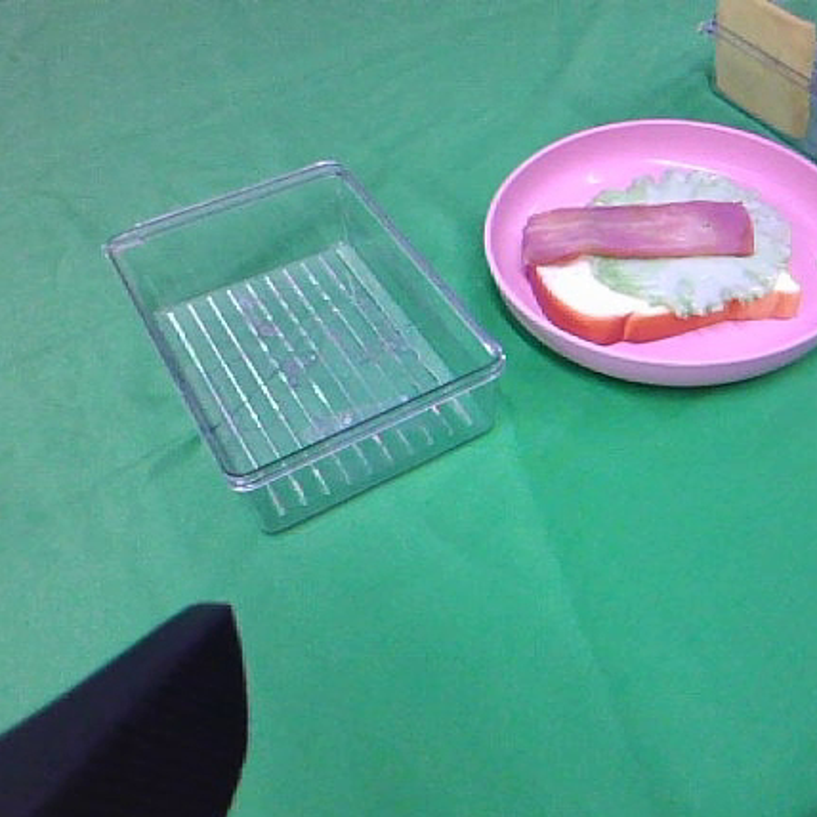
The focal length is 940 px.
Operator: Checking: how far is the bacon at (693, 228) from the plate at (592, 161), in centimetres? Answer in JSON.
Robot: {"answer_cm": 9.9}
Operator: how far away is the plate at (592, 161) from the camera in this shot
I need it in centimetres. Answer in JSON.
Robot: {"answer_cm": 58.0}
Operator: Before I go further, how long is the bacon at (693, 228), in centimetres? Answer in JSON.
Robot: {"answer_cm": 12.5}
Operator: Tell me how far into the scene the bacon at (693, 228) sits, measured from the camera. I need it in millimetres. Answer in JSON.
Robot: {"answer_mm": 515}
